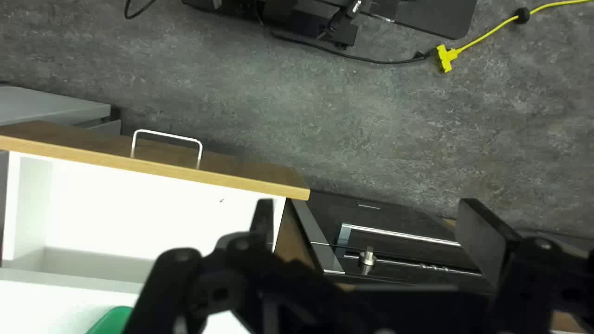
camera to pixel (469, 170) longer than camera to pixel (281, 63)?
yes

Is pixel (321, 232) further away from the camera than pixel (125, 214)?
yes

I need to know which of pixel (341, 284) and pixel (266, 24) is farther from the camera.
pixel (266, 24)

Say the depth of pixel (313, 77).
about 1.34 m

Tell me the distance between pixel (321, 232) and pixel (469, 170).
about 0.98 m

